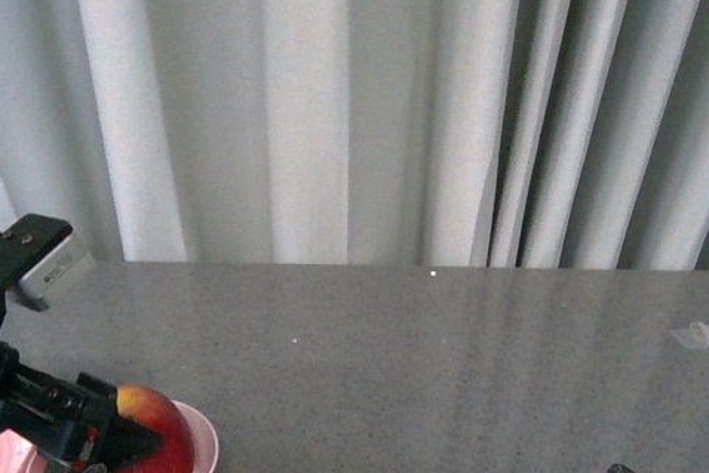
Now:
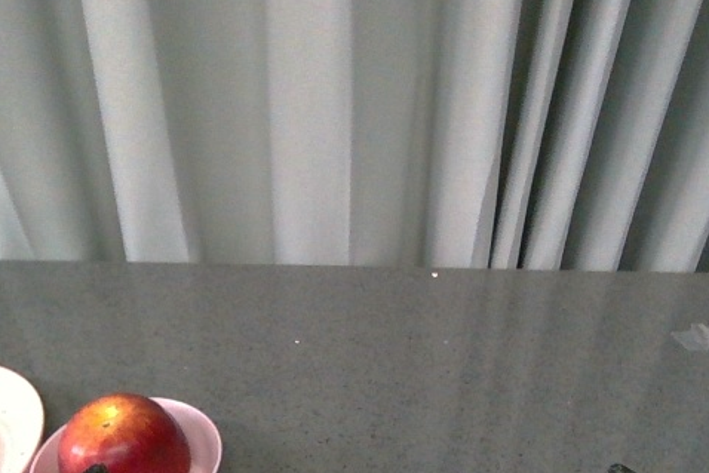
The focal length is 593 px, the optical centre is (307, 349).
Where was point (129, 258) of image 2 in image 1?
[128, 258]
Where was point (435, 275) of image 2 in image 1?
[433, 273]
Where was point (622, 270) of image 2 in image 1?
[621, 268]
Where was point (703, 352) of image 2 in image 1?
[702, 350]
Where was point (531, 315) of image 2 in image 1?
[530, 313]
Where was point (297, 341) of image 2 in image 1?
[295, 340]
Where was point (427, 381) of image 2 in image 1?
[425, 380]
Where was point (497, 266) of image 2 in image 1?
[496, 264]
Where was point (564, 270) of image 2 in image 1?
[562, 268]
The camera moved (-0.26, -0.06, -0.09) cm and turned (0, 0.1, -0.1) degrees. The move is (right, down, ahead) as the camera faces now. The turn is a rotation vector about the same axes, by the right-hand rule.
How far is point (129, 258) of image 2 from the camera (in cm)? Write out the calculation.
In image 1: (128, 258)
Lens distortion: small
Without the rotation = (128, 258) rotated by (0, -0.1, 0.1) degrees = (127, 258)
Shift in x = 127 - 129 = -2 px, too small to triangulate
Depth ~ 75.1 cm
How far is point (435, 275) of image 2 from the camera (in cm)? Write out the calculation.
In image 1: (433, 273)
Lens distortion: small
Without the rotation = (433, 273) rotated by (0, -0.1, 0.1) degrees = (432, 273)
Shift in x = 432 - 435 = -3 px, too small to triangulate
Depth ~ 71.5 cm
